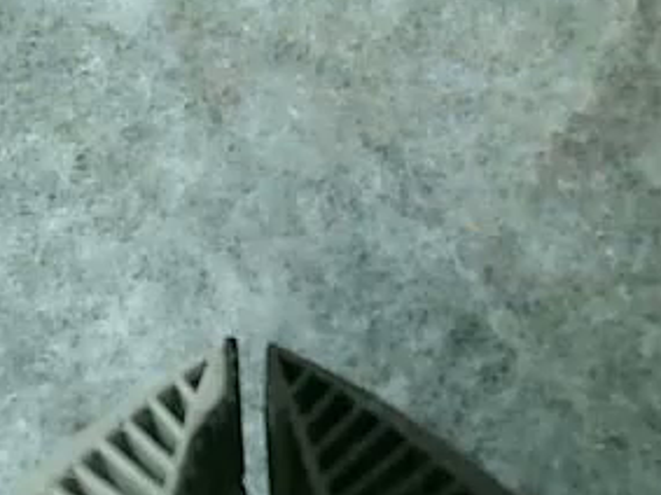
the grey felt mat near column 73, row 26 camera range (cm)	15.9
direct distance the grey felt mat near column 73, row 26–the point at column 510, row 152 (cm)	6.8
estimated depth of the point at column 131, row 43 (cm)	15.7
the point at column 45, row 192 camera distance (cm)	15.5
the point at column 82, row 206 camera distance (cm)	15.4
